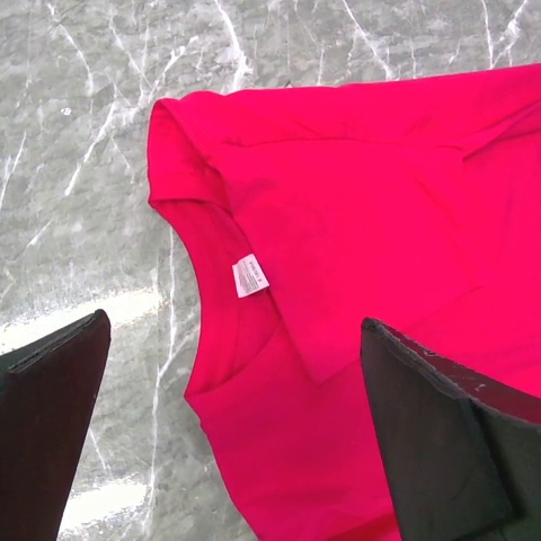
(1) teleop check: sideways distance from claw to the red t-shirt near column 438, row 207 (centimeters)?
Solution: Right 15.7 centimeters.
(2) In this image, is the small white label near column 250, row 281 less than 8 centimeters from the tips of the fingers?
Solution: No.
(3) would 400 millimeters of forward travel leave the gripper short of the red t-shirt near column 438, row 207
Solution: No.
